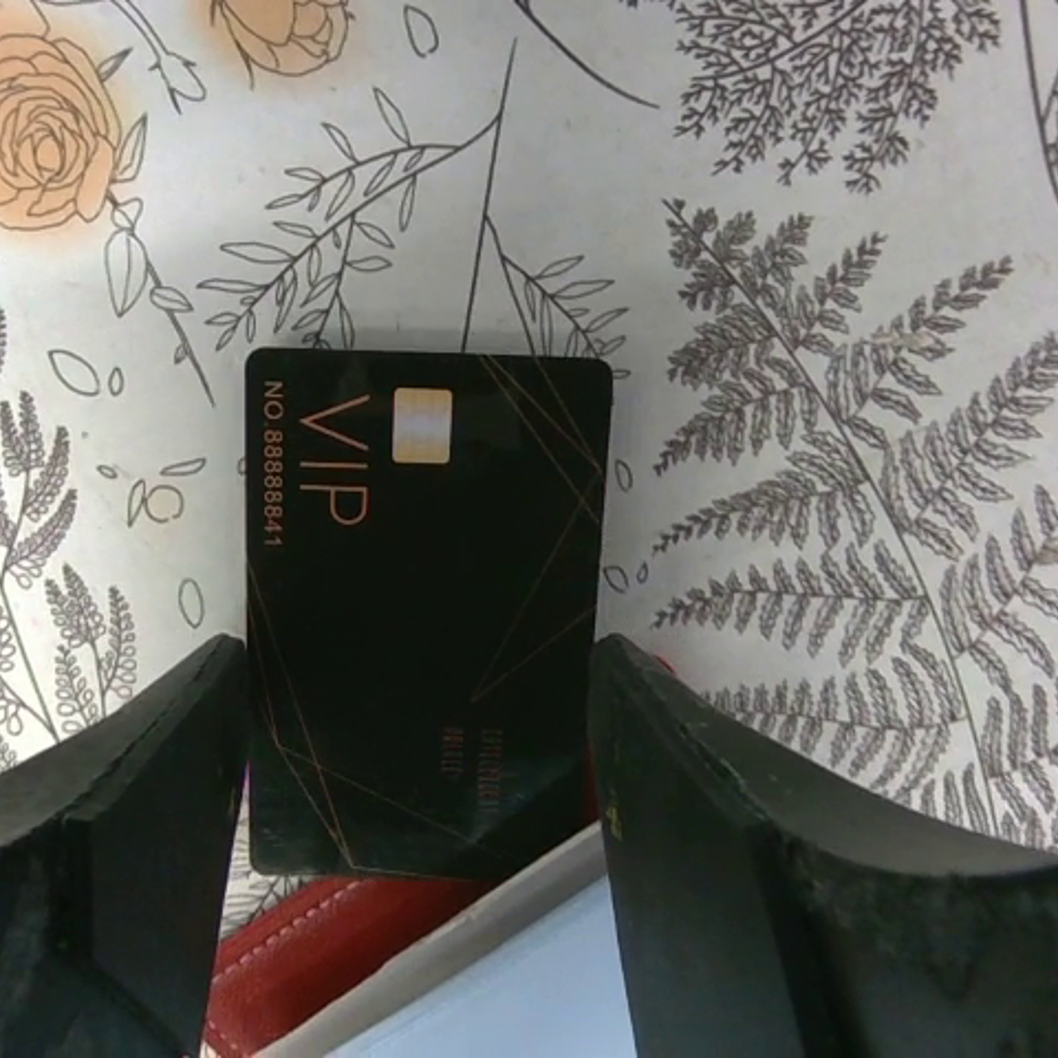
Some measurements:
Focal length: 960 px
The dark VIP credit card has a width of five centimetres.
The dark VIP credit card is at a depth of fourteen centimetres.
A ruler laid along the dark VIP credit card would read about eight centimetres.
